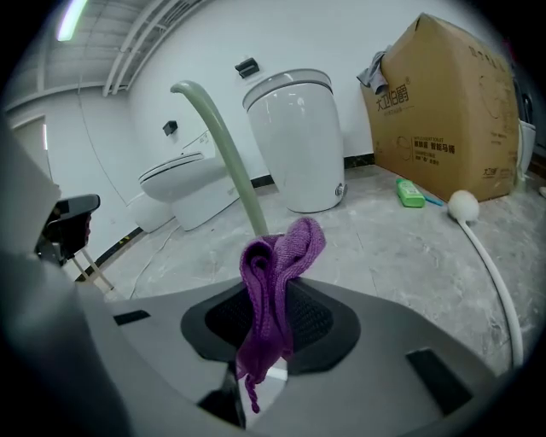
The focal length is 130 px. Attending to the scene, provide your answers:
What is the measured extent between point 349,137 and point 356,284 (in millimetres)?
1081

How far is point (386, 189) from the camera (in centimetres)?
48.6

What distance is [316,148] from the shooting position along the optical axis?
0.364 meters

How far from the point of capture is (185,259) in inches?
18.65

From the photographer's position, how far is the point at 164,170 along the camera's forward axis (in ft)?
1.803

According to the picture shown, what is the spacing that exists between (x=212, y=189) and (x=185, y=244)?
0.450 m

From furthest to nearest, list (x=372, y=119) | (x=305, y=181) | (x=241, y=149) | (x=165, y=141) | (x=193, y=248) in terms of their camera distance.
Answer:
(x=165, y=141)
(x=241, y=149)
(x=372, y=119)
(x=193, y=248)
(x=305, y=181)

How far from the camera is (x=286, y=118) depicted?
0.320m

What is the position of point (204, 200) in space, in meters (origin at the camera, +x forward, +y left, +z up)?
(0.828, 0.490, 0.113)

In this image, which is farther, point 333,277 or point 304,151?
point 304,151

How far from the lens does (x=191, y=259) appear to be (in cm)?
46.0

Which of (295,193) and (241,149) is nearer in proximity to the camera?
(295,193)

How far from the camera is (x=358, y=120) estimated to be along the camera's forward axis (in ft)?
2.481

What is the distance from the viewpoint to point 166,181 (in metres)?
0.581

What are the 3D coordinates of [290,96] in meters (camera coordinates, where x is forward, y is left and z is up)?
(0.280, -0.043, 0.331)

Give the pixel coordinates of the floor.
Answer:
[401, 247]

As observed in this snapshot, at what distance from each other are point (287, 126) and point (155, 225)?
169.7cm

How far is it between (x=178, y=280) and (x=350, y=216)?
0.642m
